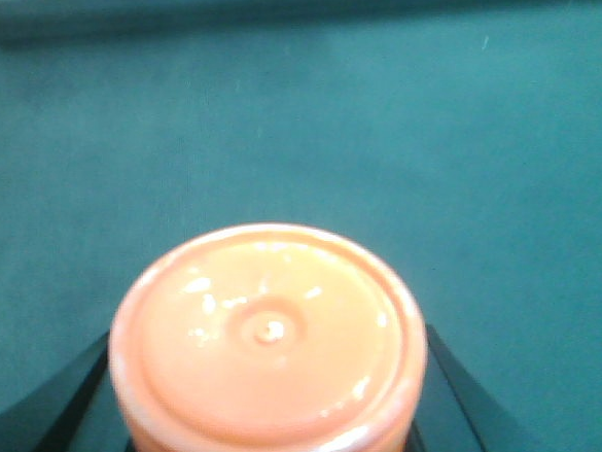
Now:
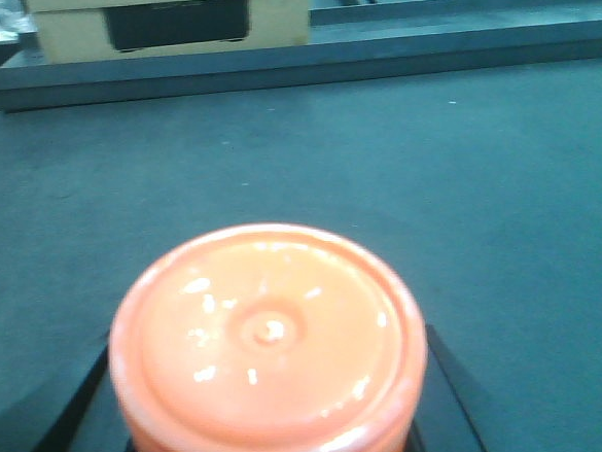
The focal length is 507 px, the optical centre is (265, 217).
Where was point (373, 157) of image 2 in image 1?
[398, 102]
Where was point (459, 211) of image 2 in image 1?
[491, 166]
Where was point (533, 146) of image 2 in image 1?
[574, 93]
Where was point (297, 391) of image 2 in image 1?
moved
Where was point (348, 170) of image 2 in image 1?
[371, 117]
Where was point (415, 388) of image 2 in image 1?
on the gripper
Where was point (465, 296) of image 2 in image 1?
[496, 260]
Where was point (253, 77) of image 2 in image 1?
[268, 9]
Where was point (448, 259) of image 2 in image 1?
[478, 220]
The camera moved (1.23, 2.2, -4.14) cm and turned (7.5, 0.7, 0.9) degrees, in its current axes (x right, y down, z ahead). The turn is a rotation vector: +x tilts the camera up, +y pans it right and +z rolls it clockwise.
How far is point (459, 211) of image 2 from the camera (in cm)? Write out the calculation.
In image 1: (491, 166)
Lens distortion: small
Corrected for the turn = (491, 166) rotated by (-7.5, -0.7, -0.9) degrees = (482, 229)
Disparity in x = 482 - 459 = 23 px
Pixels from centre = 482 - 265 = 217 px
Depth = (focal length * move right - pixels from centre * move ahead) / disparity = (507 * 1.23 - 217 * (-4.14)) / 23 = (623.61 - (-898.38)) / 23 = 1521.99 / 23 = 66.2 cm
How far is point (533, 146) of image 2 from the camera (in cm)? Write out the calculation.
In image 1: (574, 93)
Lens distortion: small
Corrected for the turn = (574, 93) rotated by (-7.5, -0.7, -0.9) degrees = (557, 158)
Disparity in x = 557 - 533 = 24 px
Pixels from centre = 557 - 265 = 292 px
Depth = (focal length * move right - pixels from centre * move ahead) / disparity = (507 * 1.23 - 292 * (-4.14)) / 24 = (623.61 - (-1208.88)) / 24 = 1832.49 / 24 = 76.4 cm
